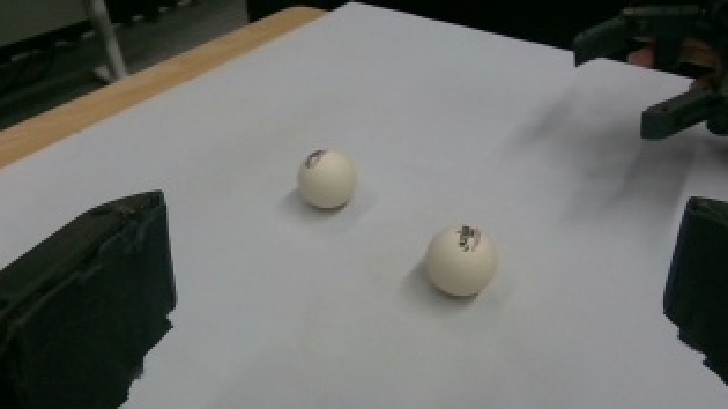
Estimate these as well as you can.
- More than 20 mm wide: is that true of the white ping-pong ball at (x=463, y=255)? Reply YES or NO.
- YES
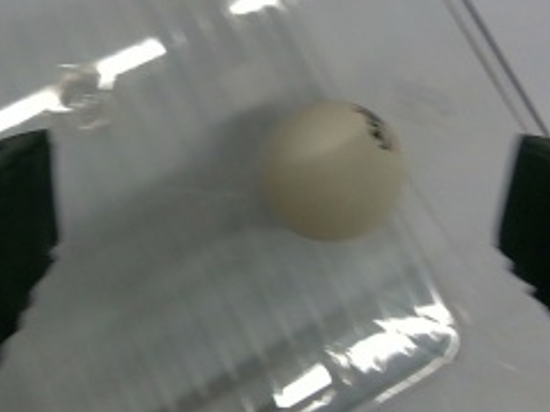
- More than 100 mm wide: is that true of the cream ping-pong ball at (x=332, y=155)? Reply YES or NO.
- NO
